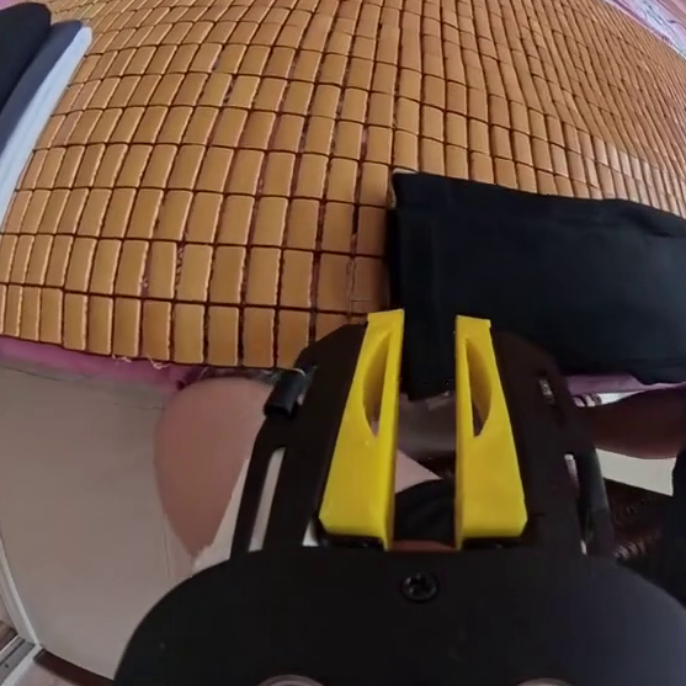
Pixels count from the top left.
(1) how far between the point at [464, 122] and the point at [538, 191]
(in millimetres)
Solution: approx. 96 millimetres
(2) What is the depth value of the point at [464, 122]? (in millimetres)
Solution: approx. 261 millimetres
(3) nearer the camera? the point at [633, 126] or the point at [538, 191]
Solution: the point at [538, 191]
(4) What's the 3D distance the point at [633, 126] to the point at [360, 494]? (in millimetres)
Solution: approx. 573 millimetres
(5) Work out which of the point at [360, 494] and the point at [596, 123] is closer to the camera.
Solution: the point at [360, 494]
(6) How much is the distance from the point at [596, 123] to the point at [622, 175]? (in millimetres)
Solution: approx. 79 millimetres
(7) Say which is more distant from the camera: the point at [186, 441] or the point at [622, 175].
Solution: the point at [622, 175]
